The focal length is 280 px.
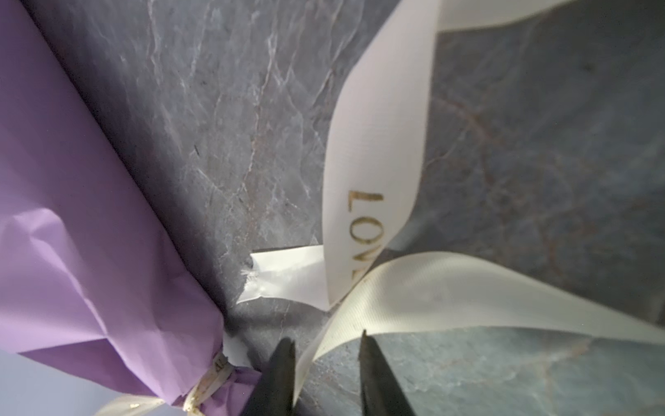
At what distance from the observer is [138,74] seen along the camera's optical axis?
14.8cm

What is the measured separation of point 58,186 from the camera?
5.26 inches

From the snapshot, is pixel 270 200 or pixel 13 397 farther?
pixel 13 397

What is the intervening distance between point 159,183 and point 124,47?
0.267 ft

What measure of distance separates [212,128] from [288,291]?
8.6 centimetres

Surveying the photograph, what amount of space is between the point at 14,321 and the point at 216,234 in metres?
0.091

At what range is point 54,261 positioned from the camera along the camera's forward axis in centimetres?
12.3

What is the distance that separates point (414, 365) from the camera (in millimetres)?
116

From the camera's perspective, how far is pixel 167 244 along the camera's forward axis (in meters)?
0.205

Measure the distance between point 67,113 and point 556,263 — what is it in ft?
0.826

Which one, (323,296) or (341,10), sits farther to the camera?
(323,296)

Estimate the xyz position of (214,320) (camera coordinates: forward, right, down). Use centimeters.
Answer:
(19.8, -8.4, 7.5)

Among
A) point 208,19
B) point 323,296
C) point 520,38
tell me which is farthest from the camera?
point 323,296

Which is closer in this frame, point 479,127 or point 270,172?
point 479,127

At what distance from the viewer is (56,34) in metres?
0.191

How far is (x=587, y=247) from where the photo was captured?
6.5 cm

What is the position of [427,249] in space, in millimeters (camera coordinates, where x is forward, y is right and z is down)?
(89, 30, 12)

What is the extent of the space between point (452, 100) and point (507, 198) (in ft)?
0.087

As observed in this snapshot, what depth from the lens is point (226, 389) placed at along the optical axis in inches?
7.95

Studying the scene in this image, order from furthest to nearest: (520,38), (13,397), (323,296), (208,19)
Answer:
(13,397)
(323,296)
(208,19)
(520,38)

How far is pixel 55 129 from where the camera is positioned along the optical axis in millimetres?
152

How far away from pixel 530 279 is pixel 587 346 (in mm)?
21

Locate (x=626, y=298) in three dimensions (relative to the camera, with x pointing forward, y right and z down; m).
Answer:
(0.065, 0.066, 0.019)
